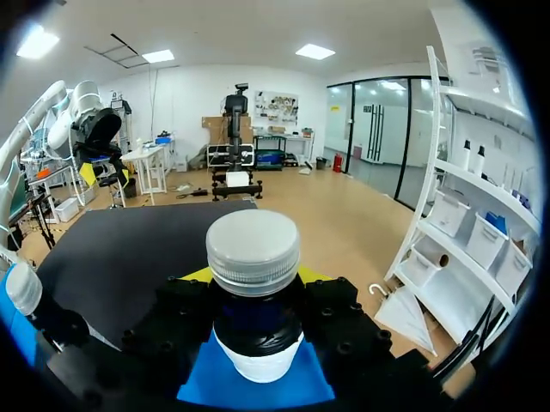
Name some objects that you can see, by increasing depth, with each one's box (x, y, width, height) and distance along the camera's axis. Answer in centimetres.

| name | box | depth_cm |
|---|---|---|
| white table | [121, 146, 46, 59] | 166.8 |
| black trash can | [124, 178, 13, 20] | 222.3 |
| cardboard box | [202, 116, 51, 28] | 353.2 |
| red fire extinguisher | [333, 153, 10, 20] | 409.3 |
| black trash can | [316, 157, 11, 13] | 416.1 |
| cardboard box | [268, 126, 17, 8] | 425.0 |
| white table | [286, 135, 27, 26] | 450.8 |

